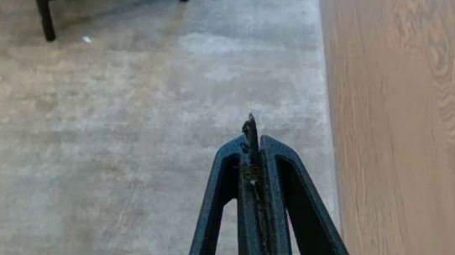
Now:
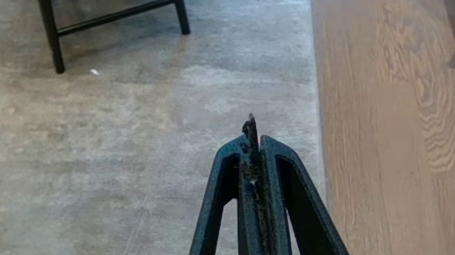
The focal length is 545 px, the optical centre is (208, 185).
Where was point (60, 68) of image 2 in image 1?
[51, 36]
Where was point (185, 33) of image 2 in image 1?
[183, 0]
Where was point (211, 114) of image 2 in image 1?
[211, 82]
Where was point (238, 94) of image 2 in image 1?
[240, 62]
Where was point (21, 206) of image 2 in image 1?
[6, 178]
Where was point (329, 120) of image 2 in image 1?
[337, 88]
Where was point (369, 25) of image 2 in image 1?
out of view
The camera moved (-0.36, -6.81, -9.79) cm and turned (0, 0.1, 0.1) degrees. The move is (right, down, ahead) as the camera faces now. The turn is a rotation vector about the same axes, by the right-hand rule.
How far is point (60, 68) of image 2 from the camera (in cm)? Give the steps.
In image 1: (51, 36)
Lens distortion: small
Without the rotation = (51, 36) rotated by (0, -0.1, -0.1) degrees = (50, 36)
Shift in y = 36 - 68 = -32 px
Pixels from centre = 36 - 185 = -149 px
Depth = (focal length * move down - pixels from centre * move ahead) / shift = (545 * (-6.81) - (-149) * (-9.79)) / (-32) = (-3711.45 - 1458.71) / (-32) = -5170.16 / (-32) = 161.6 cm
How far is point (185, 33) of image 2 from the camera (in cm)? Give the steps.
In image 1: (183, 0)
Lens distortion: small
Without the rotation = (183, 0) rotated by (0, -0.1, -0.1) degrees = (182, 0)
Shift in y = 0 - 33 = -33 px
Pixels from centre = 0 - 185 = -185 px
Depth = (focal length * move down - pixels from centre * move ahead) / shift = (545 * (-6.81) - (-185) * (-9.79)) / (-33) = (-3711.45 - 1811.15) / (-33) = -5522.6 / (-33) = 167.4 cm
